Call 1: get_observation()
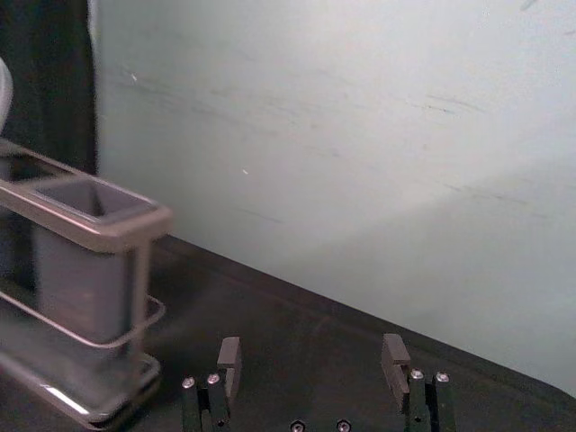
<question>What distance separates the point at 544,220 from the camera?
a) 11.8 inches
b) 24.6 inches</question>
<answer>b</answer>
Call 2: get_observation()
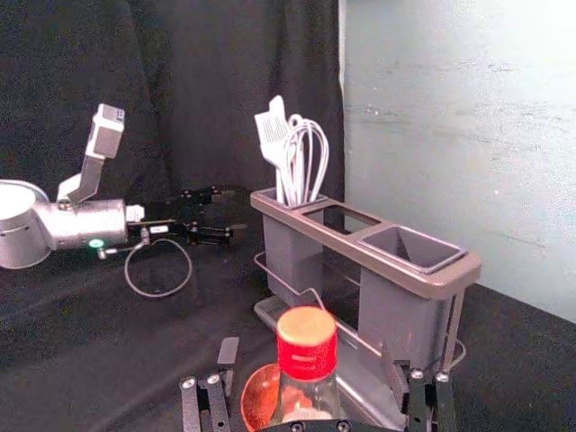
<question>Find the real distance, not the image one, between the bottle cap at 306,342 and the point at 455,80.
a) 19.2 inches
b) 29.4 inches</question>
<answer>b</answer>
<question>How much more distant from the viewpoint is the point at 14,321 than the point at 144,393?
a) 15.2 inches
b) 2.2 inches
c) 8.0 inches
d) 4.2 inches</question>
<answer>d</answer>
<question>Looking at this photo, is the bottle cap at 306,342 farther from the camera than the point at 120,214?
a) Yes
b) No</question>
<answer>b</answer>
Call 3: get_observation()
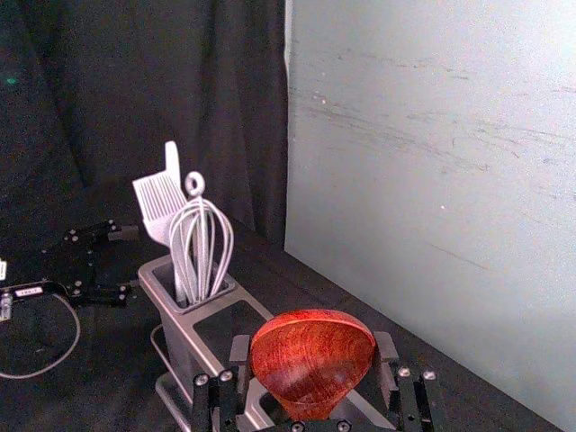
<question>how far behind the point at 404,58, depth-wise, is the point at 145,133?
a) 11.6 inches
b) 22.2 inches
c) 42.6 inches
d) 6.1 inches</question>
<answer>d</answer>
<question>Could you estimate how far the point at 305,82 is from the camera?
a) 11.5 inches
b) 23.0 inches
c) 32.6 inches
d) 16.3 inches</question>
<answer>c</answer>
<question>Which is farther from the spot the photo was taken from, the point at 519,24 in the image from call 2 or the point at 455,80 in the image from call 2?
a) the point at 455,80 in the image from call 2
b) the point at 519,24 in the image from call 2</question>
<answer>a</answer>
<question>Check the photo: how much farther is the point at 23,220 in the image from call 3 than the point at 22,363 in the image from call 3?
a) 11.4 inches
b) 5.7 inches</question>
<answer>a</answer>
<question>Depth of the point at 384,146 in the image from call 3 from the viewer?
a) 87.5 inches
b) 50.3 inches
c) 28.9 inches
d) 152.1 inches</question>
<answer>c</answer>
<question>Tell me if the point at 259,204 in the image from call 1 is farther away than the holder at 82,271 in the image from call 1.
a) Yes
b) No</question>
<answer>a</answer>
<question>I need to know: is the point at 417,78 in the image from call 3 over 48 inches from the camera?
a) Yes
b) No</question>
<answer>b</answer>
